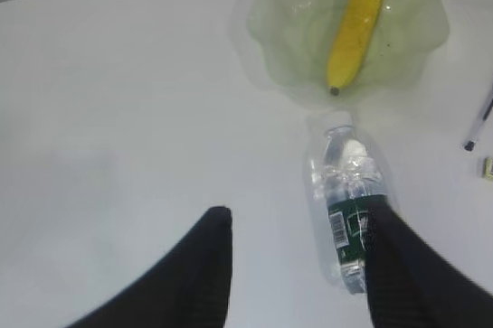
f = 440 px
> Give the lateral move that would center the gripper on the plate at x=271, y=18. Answer in mm.
left: 27
> How would you describe where the banana at x=355, y=9 is, relative to the fingers, on all three gripper axes in mm?
right: 70; up: 8; forward: 423
> How far in front of the end effector tip, along its axis, is the plate at x=271, y=18 in mm? Just the number.
429
